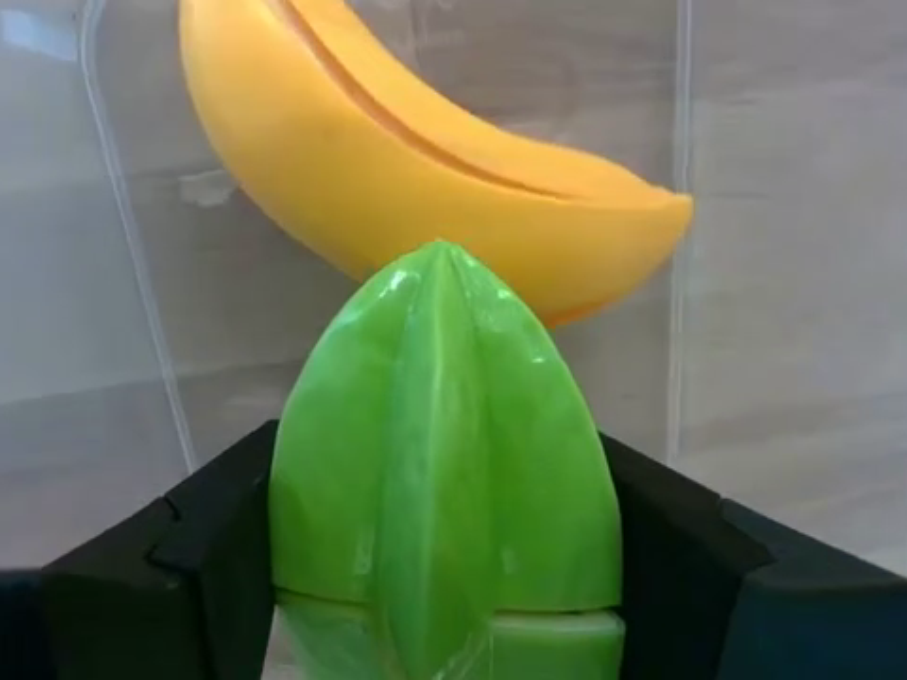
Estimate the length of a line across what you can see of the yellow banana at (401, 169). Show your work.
Physical span: about 8.2 cm
Edges: (180, 44), (624, 295)
Span in pixels = sqrt((624 - 180)^2 + (295 - 44)^2) = 510 px
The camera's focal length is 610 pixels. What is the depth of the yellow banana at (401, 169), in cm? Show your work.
Depth = focal length * physical span / span in pixels = 610 * 8.2 / 510 = 9.8 cm
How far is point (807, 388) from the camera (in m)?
0.16
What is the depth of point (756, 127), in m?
0.13
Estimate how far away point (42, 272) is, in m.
0.12
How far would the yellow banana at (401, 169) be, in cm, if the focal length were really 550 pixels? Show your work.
Depth = focal length * physical span / span in pixels = 550 * 8.2 / 510 = 8.8 cm
